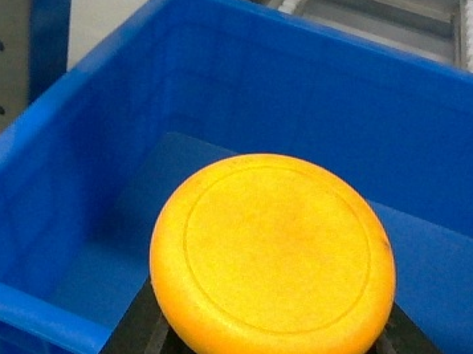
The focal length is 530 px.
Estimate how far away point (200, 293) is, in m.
0.070
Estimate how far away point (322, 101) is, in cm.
46.0
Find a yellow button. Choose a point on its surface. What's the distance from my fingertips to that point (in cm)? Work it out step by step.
Where the fingertips would meet: pixel (252, 276), depth ≈ 10.1 cm
Yellow button: pixel (273, 272), depth ≈ 7.3 cm
Ahead = object depth - fingertip depth = 7.3 - 10.1 = -2.8 cm
Right of the fingertips ≈ 0.0 cm
Down from the fingertips ≈ -0.7 cm
Total distance = sqrt(ahead^2 + right^2 + down^2) = sqrt((-2.8)^2 + 0.0^2 + (-0.7)^2) = 2.9 cm
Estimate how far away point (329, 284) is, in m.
0.072
